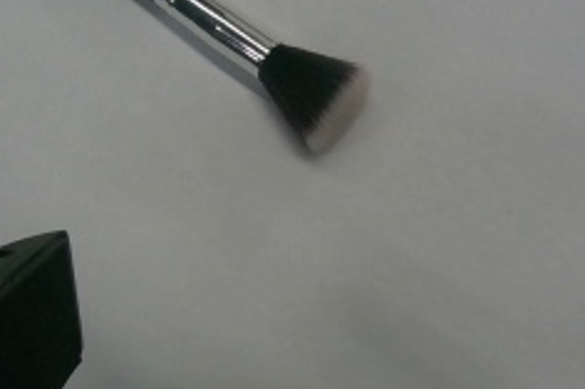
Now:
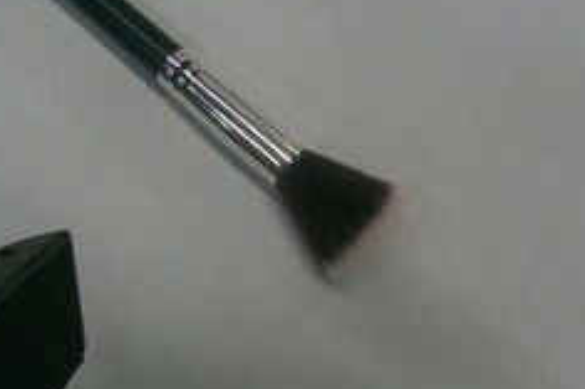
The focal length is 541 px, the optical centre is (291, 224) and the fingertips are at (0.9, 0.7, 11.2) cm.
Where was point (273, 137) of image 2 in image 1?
[255, 38]
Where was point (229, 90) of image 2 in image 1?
[217, 1]
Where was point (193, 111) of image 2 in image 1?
[186, 24]
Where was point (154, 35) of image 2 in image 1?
out of view
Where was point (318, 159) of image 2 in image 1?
[290, 50]
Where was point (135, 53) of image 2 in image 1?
out of view
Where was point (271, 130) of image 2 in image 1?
[255, 31]
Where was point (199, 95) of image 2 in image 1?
[191, 8]
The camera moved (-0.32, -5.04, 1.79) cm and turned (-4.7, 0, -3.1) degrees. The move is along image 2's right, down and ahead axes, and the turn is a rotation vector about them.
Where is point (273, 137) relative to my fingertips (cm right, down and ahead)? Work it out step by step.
In image 1: (255, 38)
Lens distortion: small
Without the rotation = (255, 38) rotated by (4.7, 0, 3.1) degrees = (265, -15)
Shift in y = -15 - 137 = -152 px
Pixels from centre = -15 - 224 = -239 px
Depth = (focal length · move down - pixels from centre · move ahead) / shift = (541 · (-5.04) - (-239) · 1.79) / (-152) = (-2726.64 - (-427.81)) / (-152) = -2298.83 / (-152) = 15.1 cm
Right of the camera = (x - centre x) · depth / focal length = (273 - 291) · 15.1 / 541 = -0.5 cm
Down from the camera = (y - centre y) · depth / focal length = (137 - 224) · 15.1 / 541 = -2.4 cm
From the fingertips = (right, down, depth) - fingertips = (-0.5, -2.4, 15.1) - (0.9, 0.7, 11.2) = (-1.4, -3.1, 3.9) cm
Between the fingers? no
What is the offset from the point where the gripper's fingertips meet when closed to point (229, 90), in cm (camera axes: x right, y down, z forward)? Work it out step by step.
In image 1: (217, 1)
Lens distortion: small
Without the rotation = (217, 1) rotated by (4.7, 0, 3.1) degrees = (228, -57)
Shift in y = -57 - 90 = -147 px
Pixels from centre = -57 - 224 = -281 px
Depth = (focal length · move down - pixels from centre · move ahead) / shift = (541 · (-5.04) - (-281) · 1.79) / (-147) = (-2726.64 - (-502.99)) / (-147) = -2223.65 / (-147) = 15.1 cm
Right of the camera = (x - centre x) · depth / focal length = (229 - 291) · 15.1 / 541 = -1.7 cm
Down from the camera = (y - centre y) · depth / focal length = (90 - 224) · 15.1 / 541 = -3.7 cm
From the fingertips = (right, down, depth) - fingertips = (-1.7, -3.7, 15.1) - (0.9, 0.7, 11.2) = (-2.6, -4.4, 3.9) cm
Between the fingers? no
